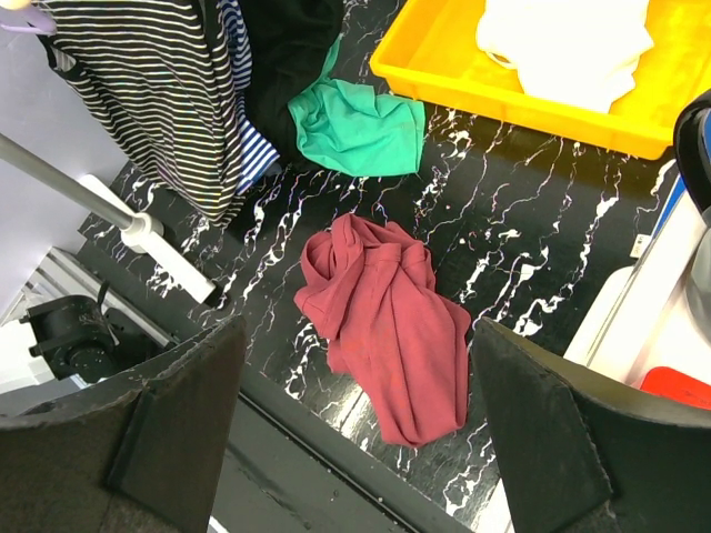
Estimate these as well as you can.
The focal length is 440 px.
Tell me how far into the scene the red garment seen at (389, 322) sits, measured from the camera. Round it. 44 cm
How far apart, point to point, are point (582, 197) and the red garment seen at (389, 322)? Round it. 26 cm
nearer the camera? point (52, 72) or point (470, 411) point (470, 411)
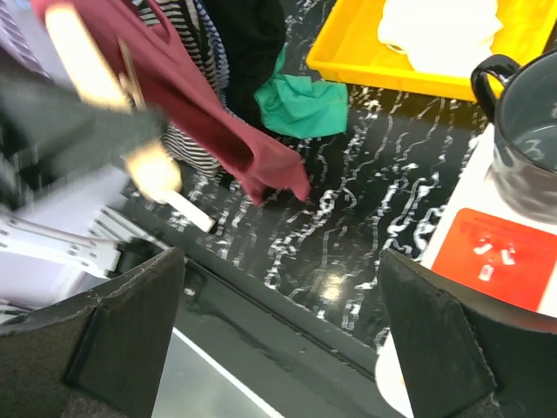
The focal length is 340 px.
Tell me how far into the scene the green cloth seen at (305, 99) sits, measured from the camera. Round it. 67 cm
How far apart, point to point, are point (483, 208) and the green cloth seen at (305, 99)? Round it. 48 cm
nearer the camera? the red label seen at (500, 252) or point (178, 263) point (178, 263)
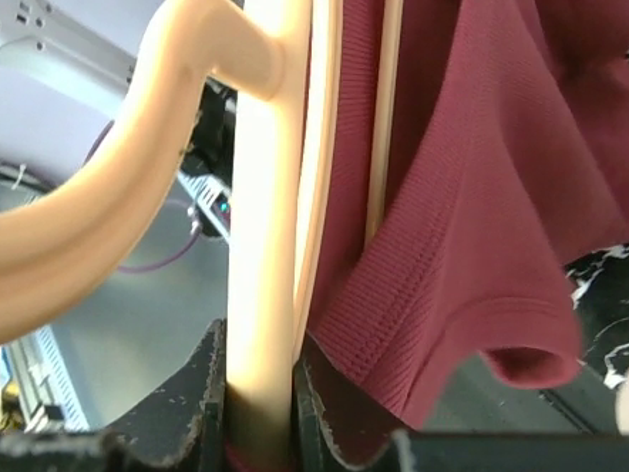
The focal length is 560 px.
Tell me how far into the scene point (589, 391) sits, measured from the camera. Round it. 42 cm
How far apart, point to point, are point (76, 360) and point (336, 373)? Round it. 79 cm
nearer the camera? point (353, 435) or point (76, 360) point (353, 435)
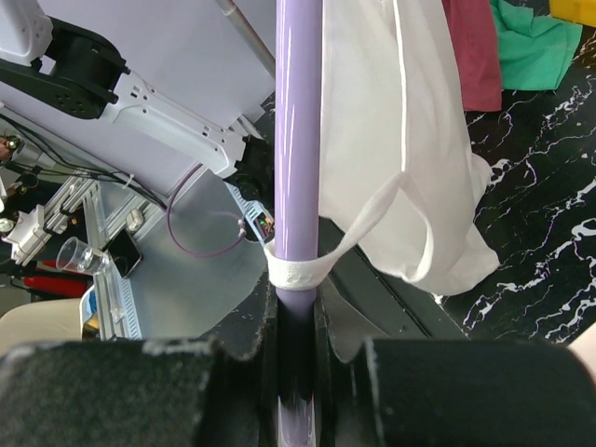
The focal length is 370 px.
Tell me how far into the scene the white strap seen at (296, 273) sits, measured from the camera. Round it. 10 cm
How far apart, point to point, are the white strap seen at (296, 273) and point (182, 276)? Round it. 72 cm
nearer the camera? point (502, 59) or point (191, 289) point (502, 59)
